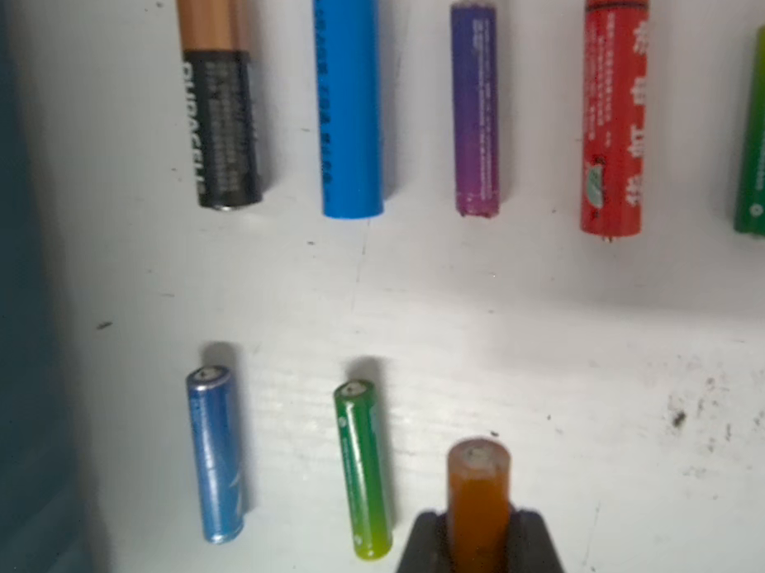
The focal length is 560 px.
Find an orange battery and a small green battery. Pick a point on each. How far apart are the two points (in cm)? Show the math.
Orange battery: at (476, 531), depth ≈ 8.4 cm
Small green battery: at (364, 471), depth ≈ 13.9 cm
Offset across the image ≈ 3.0 cm
Depth offset = 13.9 − 8.4 = 5.5 cm
Distance = √(offset across the image² + depth offset²) = √(3.0² + 5.5²) = 6.3 cm
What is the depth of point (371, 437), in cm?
13.9
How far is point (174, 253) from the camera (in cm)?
14.0
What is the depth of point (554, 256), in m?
0.14
